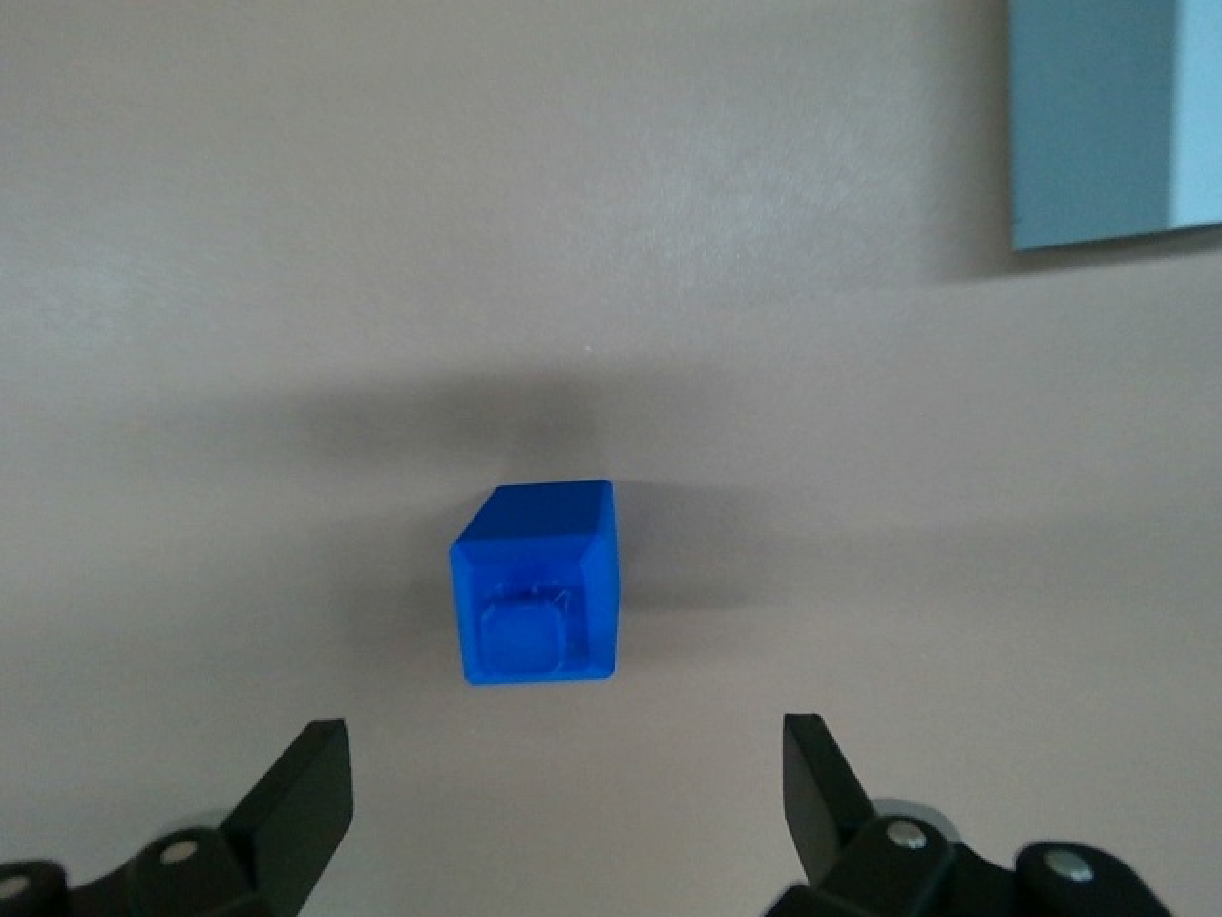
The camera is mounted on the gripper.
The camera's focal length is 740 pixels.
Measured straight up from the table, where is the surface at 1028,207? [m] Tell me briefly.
Relative to the table, the height of the surface at 1028,207 is 0.021 m.
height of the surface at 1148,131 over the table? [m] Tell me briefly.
Measured up from the table, the surface at 1148,131 is at 0.070 m.
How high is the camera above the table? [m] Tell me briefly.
The lens's height over the table is 0.268 m.
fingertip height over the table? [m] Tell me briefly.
The fingertips are 0.127 m off the table.
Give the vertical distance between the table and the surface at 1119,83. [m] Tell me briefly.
Measured up from the table, the surface at 1119,83 is at 0.063 m.
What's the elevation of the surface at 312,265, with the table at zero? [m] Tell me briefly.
Relative to the table, the height of the surface at 312,265 is 0.000 m.
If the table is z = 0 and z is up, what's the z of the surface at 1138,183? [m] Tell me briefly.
Relative to the table, the height of the surface at 1138,183 is 0.068 m.
